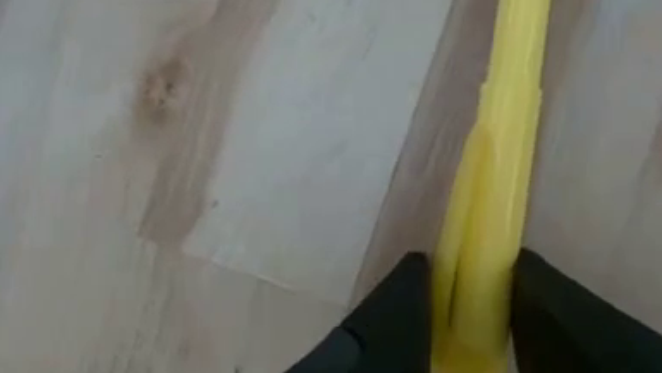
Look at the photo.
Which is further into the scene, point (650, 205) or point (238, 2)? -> Point (238, 2).
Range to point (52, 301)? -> Approx. 12.6 centimetres.
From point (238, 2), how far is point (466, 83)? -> Approx. 5.0 centimetres.
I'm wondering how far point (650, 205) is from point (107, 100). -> Approx. 11.3 centimetres.
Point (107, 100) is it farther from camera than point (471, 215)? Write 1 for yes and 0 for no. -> 1
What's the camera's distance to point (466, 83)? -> Approx. 10.7 centimetres.
